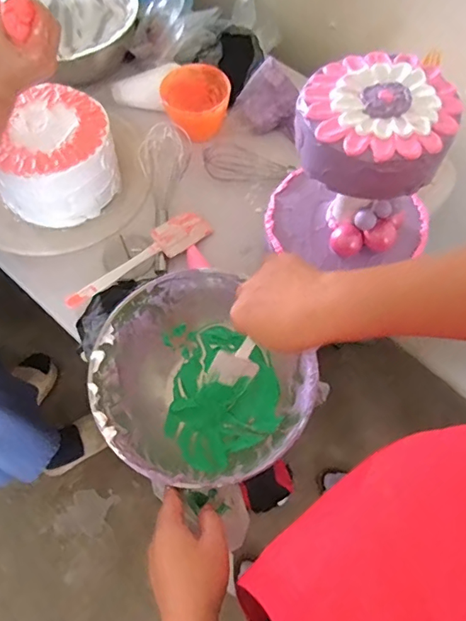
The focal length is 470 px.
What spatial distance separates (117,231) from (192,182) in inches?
5.50

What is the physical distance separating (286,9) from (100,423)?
81.6cm

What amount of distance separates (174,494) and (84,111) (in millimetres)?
532

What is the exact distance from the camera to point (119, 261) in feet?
2.240

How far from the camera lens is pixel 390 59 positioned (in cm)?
47.2

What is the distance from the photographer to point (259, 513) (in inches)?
47.36

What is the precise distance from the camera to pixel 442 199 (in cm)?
79.1

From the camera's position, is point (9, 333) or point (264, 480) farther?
point (9, 333)

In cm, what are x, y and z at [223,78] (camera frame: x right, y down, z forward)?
(-1.6, -37.9, 76.8)

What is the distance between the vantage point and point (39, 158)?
0.621m

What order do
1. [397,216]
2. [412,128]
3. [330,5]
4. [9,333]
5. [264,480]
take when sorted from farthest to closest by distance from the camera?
[9,333]
[264,480]
[330,5]
[397,216]
[412,128]

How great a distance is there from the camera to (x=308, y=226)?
604mm

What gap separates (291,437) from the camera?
47.8 centimetres

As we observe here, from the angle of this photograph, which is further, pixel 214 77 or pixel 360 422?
pixel 360 422

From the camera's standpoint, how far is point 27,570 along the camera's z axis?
118.6 cm

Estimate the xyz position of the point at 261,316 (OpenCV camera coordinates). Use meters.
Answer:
(0.024, 0.005, 0.385)

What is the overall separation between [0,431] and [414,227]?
0.778 meters

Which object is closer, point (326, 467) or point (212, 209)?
point (212, 209)

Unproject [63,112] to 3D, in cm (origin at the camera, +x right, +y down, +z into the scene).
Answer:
(-23.9, -27.9, 66.5)

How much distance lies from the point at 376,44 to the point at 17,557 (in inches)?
54.80

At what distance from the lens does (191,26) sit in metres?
0.802

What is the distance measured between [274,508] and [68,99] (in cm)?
103.9

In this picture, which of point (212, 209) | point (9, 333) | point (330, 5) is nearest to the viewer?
point (212, 209)
